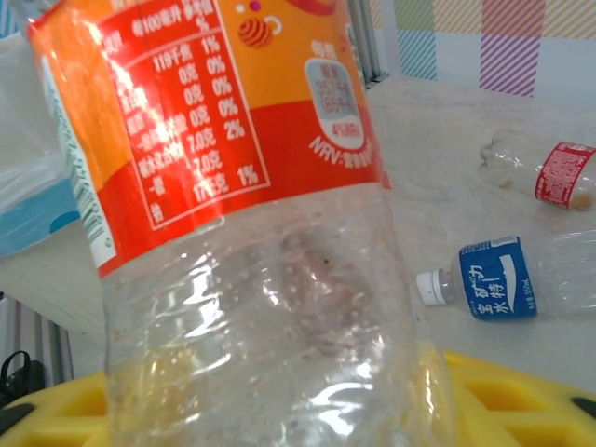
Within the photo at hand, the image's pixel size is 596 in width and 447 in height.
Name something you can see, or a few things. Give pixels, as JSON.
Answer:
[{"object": "orange-labelled bottle", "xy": [251, 186]}]

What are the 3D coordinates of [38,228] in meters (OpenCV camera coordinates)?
(-0.166, 0.002, 0.236)

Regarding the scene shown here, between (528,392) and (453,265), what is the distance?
0.279m

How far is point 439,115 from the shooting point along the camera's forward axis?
568mm

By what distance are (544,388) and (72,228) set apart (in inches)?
11.03

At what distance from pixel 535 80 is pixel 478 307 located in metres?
0.412

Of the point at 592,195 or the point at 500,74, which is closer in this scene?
the point at 592,195

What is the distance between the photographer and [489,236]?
377 millimetres

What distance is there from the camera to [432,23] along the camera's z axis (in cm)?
60.6

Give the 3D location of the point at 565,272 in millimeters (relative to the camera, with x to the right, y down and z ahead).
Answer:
(241, 42, 321)

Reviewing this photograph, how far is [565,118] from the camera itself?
1.539ft

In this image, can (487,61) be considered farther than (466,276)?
Yes

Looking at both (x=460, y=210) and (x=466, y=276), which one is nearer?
(x=466, y=276)

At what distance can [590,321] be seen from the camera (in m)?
0.288

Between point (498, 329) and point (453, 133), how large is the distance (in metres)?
0.312

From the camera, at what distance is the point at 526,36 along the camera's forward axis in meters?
0.498

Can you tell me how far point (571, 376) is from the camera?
0.266 m

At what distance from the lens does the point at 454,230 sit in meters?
0.396
